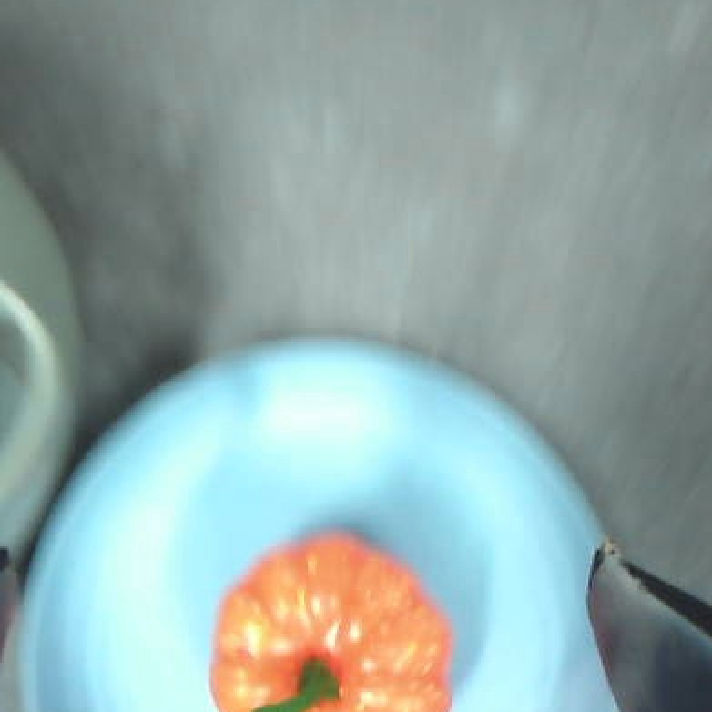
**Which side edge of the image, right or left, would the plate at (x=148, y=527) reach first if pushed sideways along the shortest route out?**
left

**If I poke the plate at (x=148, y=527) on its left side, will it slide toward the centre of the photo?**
yes

